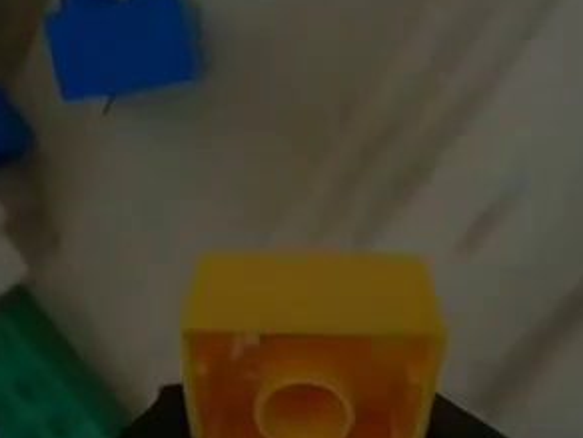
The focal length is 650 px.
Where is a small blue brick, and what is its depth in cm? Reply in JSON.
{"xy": [120, 41], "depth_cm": 14.6}
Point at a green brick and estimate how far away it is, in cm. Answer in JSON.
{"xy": [10, 367], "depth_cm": 19.5}
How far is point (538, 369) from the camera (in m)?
0.20
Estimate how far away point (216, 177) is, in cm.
18.8
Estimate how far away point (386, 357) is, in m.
0.08
